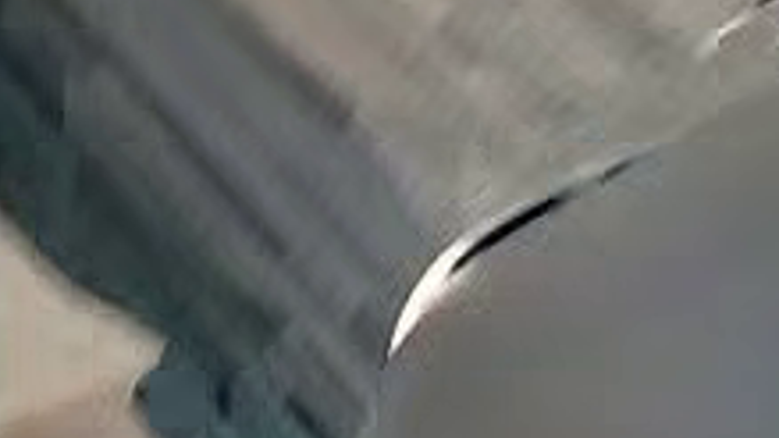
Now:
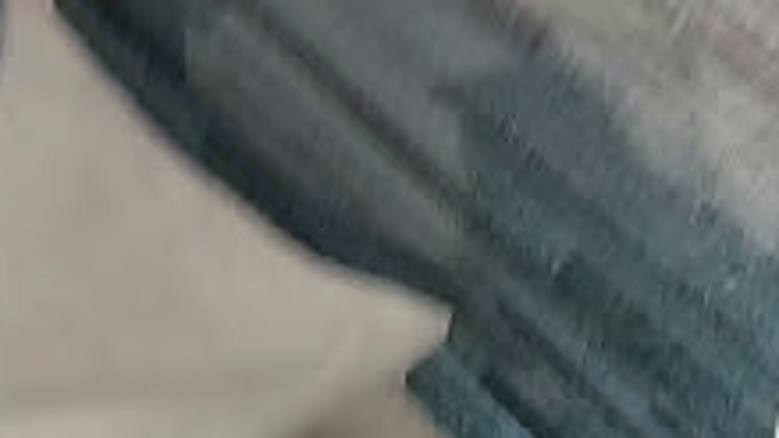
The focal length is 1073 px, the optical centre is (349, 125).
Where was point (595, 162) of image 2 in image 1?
[382, 229]
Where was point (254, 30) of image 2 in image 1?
[123, 94]
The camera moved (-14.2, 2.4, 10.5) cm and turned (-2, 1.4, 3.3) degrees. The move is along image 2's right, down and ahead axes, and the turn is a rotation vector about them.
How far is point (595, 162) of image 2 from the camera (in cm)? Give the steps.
In image 1: (382, 229)
Lens distortion: small
Corrected for the turn = (382, 229) rotated by (2, -1.4, -3.3) degrees = (361, 190)
Shift in x = 361 − 595 = -234 px
Pixels from centre = 361 − 349 = 12 px
Depth = (focal length × move right − pixels from centre × move ahead) ÷ shift = (1073 × (-14.2) − 12 × 10.5) ÷ (-234) = (-15236.6 − 126) ÷ (-234) = -15362.6 ÷ (-234) = 65.7 cm
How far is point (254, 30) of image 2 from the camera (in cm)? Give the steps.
In image 1: (123, 94)
Lens distortion: small
Corrected for the turn = (123, 94) rotated by (2, -1.4, -3.3) degrees = (93, 70)
Shift in x = 93 − 254 = -161 px
Pixels from centre = 93 − 349 = -256 px
Depth = (focal length × move right − pixels from centre × move ahead) ÷ shift = (1073 × (-14.2) − (-256) × 10.5) ÷ (-161) = (-15236.6 − (-2688)) ÷ (-161) = -12548.6 ÷ (-161) = 77.9 cm
